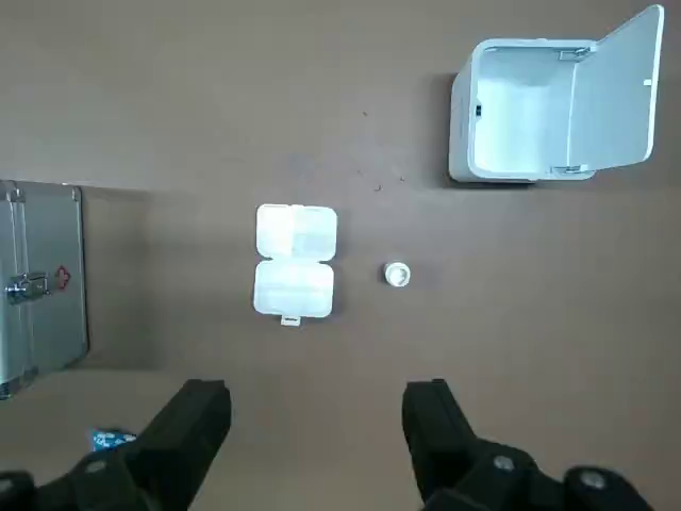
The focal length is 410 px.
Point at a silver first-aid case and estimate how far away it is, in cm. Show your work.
Location: (44, 319)
Endpoints: (44, 184), (44, 374)
Size in pixels = 374 − 184 = 190 px
Actual size ≈ 23.8 cm
Distance from the camera = focal length × actual size ÷ size in pixels = 410 × 23.8 ÷ 190 = 51.4 cm
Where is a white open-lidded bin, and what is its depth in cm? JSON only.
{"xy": [547, 109], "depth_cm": 54.7}
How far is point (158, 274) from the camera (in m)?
0.60
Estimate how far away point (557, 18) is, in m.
0.54
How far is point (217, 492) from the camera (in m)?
0.64
